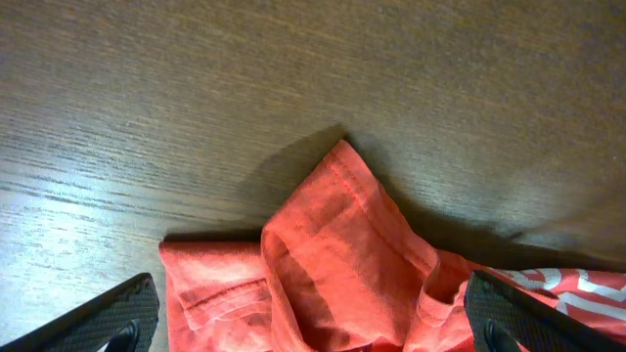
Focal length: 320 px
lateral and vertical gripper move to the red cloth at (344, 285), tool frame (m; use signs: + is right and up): [0.017, -0.058]
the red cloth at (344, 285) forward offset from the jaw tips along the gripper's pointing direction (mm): 60
